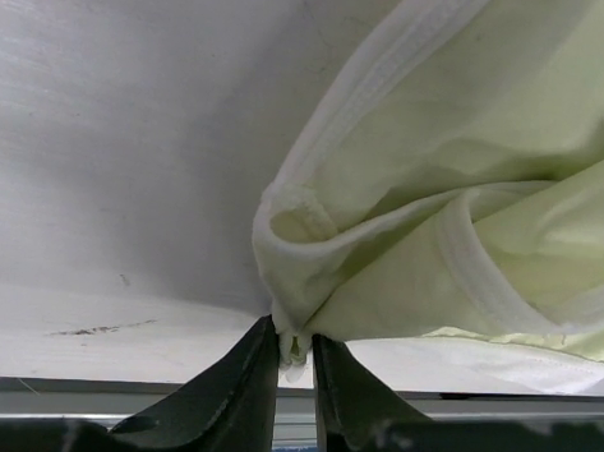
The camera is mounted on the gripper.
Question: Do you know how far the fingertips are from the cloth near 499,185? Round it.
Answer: Looks like 3 in.

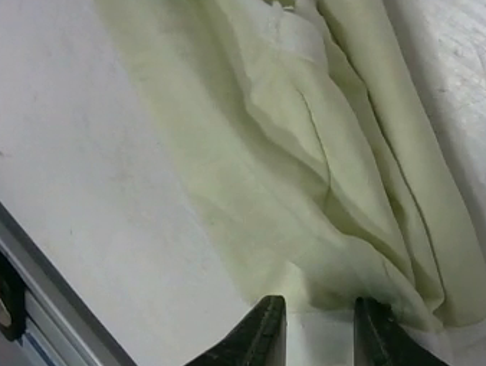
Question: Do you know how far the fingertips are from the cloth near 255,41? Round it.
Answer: Looks like 3 in.

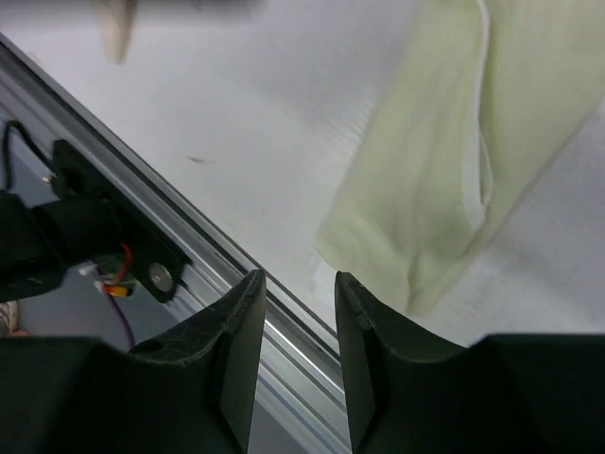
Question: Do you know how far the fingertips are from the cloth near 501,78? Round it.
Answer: Looks like 5 in.

